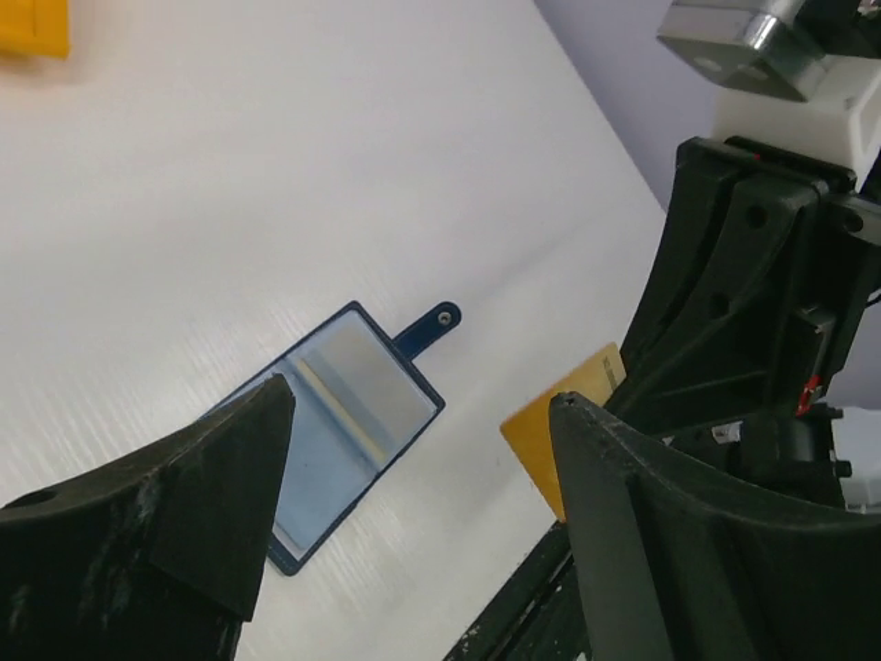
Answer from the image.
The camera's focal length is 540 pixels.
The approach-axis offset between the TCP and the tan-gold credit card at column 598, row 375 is 4.3 centimetres.
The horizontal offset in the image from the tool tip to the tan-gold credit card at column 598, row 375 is 6.7 centimetres to the right.
